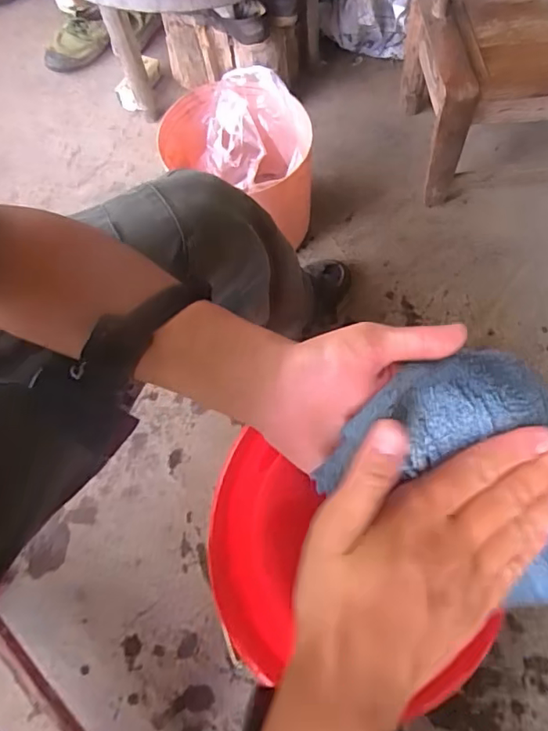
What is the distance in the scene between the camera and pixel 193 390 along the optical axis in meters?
0.382

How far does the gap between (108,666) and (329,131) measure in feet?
2.979

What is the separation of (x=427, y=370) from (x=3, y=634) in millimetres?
713

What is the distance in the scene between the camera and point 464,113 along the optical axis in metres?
0.762

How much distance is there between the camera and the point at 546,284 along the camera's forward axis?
94.6 cm

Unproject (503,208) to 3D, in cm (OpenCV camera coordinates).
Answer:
(46.6, -31.8, 97.8)

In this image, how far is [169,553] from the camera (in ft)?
2.917

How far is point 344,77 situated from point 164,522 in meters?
0.919

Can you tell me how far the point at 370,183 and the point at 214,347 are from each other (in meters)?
0.770

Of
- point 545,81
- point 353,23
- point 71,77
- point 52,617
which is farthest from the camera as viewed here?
point 71,77

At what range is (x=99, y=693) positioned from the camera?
2.812 ft

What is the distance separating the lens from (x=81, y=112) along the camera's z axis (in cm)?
110.8

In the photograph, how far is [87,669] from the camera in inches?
33.98

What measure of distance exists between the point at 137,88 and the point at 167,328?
0.854m

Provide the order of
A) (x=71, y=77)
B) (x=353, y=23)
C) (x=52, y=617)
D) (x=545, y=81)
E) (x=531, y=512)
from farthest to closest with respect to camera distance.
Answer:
(x=71, y=77) > (x=353, y=23) > (x=52, y=617) > (x=545, y=81) > (x=531, y=512)

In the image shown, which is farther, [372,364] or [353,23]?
[353,23]

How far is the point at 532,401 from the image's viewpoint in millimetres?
331

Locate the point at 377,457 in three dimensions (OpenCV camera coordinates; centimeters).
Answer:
(5.9, 4.1, 30.7)

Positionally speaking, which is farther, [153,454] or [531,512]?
[153,454]

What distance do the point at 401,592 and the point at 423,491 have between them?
0.155 feet

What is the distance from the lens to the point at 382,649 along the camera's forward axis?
309 mm

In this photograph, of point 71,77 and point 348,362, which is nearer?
point 348,362

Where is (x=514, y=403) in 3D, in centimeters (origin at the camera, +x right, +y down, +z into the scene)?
(14.9, 1.8, 32.8)
